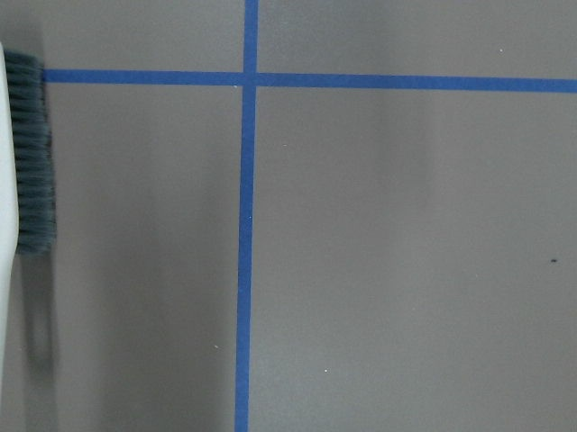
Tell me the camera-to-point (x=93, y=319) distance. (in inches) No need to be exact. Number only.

12

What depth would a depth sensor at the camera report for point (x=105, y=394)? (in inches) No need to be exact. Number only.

12

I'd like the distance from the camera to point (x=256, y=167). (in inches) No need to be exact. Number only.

12

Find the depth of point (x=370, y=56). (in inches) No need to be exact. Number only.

12

